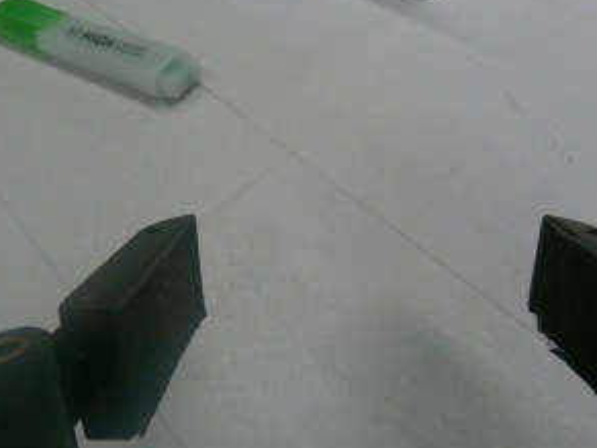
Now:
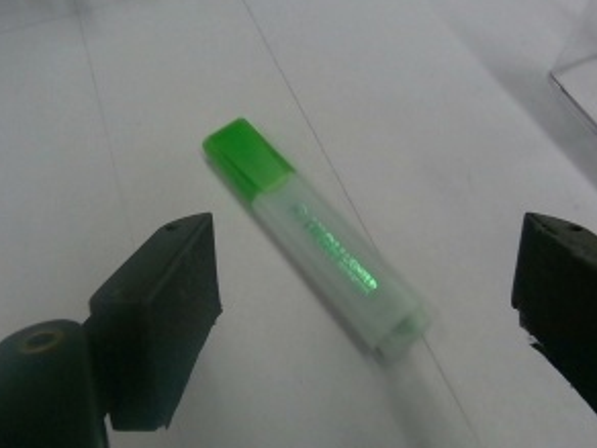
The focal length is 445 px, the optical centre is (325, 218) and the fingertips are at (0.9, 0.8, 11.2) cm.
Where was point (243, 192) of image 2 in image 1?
[25, 37]
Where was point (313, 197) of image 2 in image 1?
[86, 22]
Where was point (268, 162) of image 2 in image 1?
[43, 11]
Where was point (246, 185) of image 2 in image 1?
[26, 30]
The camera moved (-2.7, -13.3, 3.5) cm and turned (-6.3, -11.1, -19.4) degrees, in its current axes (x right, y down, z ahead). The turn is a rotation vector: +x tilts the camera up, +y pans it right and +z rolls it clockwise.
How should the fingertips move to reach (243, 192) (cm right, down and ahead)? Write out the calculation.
Match in image 1: (25, 37)
Lens distortion: small
With the camera's turn undone = (25, 37) rotated by (6.3, 11.1, 19.4) degrees = (201, -77)
Disparity in y = -77 - 192 = -269 px
Pixels from centre = -77 - 218 = -295 px
Depth = (focal length * move down - pixels from centre * move ahead) / disparity = (445 * (-13.3) - (-295) * 3.5) / (-269) = (-5918.5 - (-1032.5)) / (-269) = -4886 / (-269) = 18.2 cm
Right of the camera = (x - centre x) * depth / focal length = (243 - 325) * 18.2 / 445 = -3.4 cm
Down from the camera = (y - centre y) * depth / focal length = (192 - 218) * 18.2 / 445 = -1.1 cm
From the fingertips = (right, down, depth) - fingertips = (-3.4, -1.1, 18.2) - (0.9, 0.8, 11.2) = (-4.3, -1.9, 7.0) cm
Would closing now pinch that exact spot? no
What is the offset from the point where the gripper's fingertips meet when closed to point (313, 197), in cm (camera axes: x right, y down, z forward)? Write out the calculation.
Match in image 1: (86, 22)
Lens distortion: small
With the camera's turn undone = (86, 22) rotated by (6.3, 11.1, 19.4) degrees = (259, -79)
Disparity in y = -79 - 197 = -276 px
Pixels from centre = -79 - 218 = -297 px
Depth = (focal length * move down - pixels from centre * move ahead) / disparity = (445 * (-13.3) - (-297) * 3.5) / (-276) = (-5918.5 - (-1039.5)) / (-276) = -4879 / (-276) = 17.7 cm
Right of the camera = (x - centre x) * depth / focal length = (313 - 325) * 17.7 / 445 = -0.5 cm
Down from the camera = (y - centre y) * depth / focal length = (197 - 218) * 17.7 / 445 = -0.8 cm
From the fingertips = (right, down, depth) - fingertips = (-0.5, -0.8, 17.7) - (0.9, 0.8, 11.2) = (-1.4, -1.6, 6.5) cm
Would closing now pinch that exact spot? no
